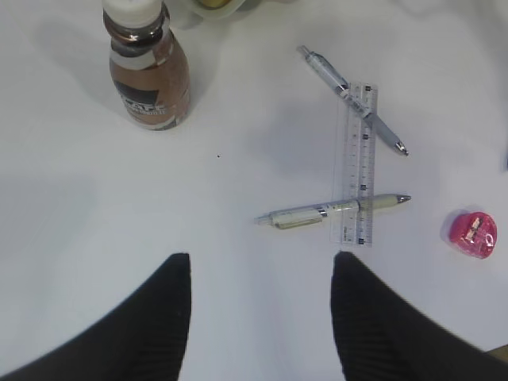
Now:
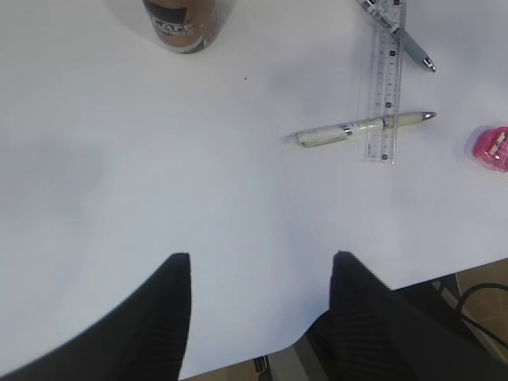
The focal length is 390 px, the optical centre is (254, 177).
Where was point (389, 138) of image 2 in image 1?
[365, 221]
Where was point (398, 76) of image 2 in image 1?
[371, 159]
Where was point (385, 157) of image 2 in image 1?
[361, 241]
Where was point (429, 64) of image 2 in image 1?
[401, 148]
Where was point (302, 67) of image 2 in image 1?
[277, 147]
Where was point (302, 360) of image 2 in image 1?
out of view
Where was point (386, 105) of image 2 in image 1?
[361, 187]
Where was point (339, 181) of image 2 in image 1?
[314, 266]
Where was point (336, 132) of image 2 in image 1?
[311, 214]
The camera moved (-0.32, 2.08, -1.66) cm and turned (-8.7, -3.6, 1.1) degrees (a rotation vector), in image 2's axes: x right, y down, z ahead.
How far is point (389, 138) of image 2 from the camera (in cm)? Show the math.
Match in image 1: (365, 221)
Lens distortion: small
With the camera's turn undone = (365, 221) rotated by (8.7, 3.6, -1.1) degrees = (392, 159)
Shift in y = 159 − 138 = 21 px
Pixels from centre = 159 − 177 = -18 px
Depth = (focal length × move down − pixels from centre × move ahead) / shift = (390 × 2.08 − (-18) × (-1.66)) / 21 = (811.2 − 29.88) / 21 = 781.32 / 21 = 37.2 cm
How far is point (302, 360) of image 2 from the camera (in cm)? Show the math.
Match in image 1: out of view, so can't triangulate
Depth by eye ≈ 76.6 cm
